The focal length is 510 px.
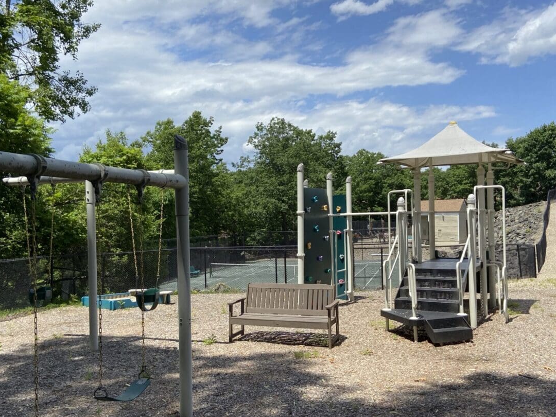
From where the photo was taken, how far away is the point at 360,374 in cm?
647

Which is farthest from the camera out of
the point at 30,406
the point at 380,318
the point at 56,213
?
the point at 56,213

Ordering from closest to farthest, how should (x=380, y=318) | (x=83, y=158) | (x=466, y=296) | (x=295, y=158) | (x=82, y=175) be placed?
(x=82, y=175), (x=380, y=318), (x=466, y=296), (x=83, y=158), (x=295, y=158)

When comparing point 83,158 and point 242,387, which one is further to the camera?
point 83,158

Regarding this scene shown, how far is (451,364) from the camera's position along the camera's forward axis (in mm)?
6828

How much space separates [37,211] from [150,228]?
563 cm

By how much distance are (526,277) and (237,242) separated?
2001 cm

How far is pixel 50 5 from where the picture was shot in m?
22.0

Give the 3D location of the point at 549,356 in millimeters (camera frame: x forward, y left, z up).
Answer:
(7039, -3696, -2021)

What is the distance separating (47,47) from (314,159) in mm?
33569

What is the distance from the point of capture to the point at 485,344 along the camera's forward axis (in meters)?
7.81

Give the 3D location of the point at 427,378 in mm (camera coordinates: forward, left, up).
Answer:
(6238, -1809, -2062)

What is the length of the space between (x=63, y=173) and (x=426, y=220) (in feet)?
30.4

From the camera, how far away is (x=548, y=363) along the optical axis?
22.1 ft

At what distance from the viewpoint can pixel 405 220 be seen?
962cm

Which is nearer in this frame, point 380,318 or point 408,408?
point 408,408

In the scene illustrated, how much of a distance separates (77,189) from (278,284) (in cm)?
1076

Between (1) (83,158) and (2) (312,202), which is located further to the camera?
(1) (83,158)

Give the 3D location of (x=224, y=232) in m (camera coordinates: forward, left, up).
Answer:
(39.44, 4.10, -1.85)

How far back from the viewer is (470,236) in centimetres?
884

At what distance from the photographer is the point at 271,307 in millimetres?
8588

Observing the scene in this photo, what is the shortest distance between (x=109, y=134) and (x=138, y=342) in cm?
2676

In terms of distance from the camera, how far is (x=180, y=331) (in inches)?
197
